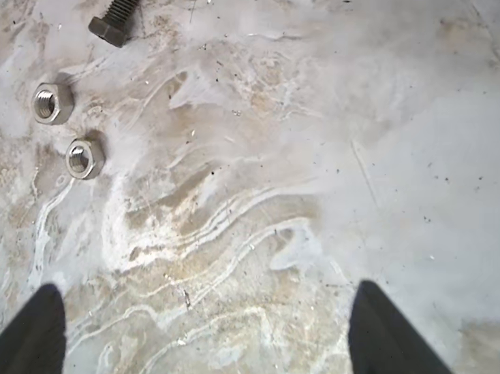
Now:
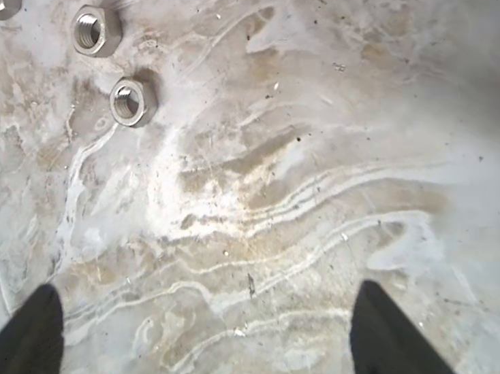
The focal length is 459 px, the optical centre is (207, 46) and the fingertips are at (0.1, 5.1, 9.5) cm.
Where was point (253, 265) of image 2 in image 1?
[187, 282]
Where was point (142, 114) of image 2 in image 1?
[92, 167]
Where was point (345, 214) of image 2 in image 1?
[250, 228]
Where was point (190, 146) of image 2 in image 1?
[132, 190]
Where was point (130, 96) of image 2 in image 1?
[82, 153]
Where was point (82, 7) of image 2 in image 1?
[40, 85]
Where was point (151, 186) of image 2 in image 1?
[104, 228]
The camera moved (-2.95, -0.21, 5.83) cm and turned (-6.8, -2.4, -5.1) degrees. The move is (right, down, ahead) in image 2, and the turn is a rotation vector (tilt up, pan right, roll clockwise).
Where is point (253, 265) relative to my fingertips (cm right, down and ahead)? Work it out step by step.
Match in image 1: (187, 282)
Lens distortion: small
Corrected for the turn = (187, 282) rotated by (6.8, 2.4, 5.1) degrees = (189, 215)
Parallax in x = 189 - 253 = -64 px
Pixels from centre = 189 - 207 = -18 px
Depth = (focal length * move right - pixels from centre * move ahead) / parallax = (459 * (-2.95) - (-18) * 5.83) / (-64) = (-1354.05 - (-104.94)) / (-64) = -1249.11 / (-64) = 19.5 cm
Right of the camera ≈ 2.0 cm
Down from the camera ≈ 8.7 cm
From the fingertips = (right, down, depth) - fingertips = (2.0, 8.7, 19.5) - (0.1, 5.1, 9.5) = (1.9, 3.6, 10.0) cm
Between the fingers? no
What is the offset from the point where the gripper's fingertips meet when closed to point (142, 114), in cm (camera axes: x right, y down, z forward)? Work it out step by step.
Match in image 1: (92, 167)
Lens distortion: small
Corrected for the turn = (92, 167) rotated by (6.8, 2.4, 5.1) degrees = (107, 100)
Parallax in x = 107 - 142 = -35 px
Pixels from centre = 107 - 207 = -100 px
Depth = (focal length * move right - pixels from centre * move ahead) / parallax = (459 * (-2.95) - (-100) * 5.83) / (-35) = (-1354.05 - (-583)) / (-35) = -771.05 / (-35) = 22.0 cm
Right of the camera ≈ -3.1 cm
Down from the camera ≈ 3.0 cm
From the fingertips = (right, down, depth) - fingertips = (-3.1, 3.0, 22.0) - (0.1, 5.1, 9.5) = (-3.2, -2.1, 12.5) cm
Between the fingers? no
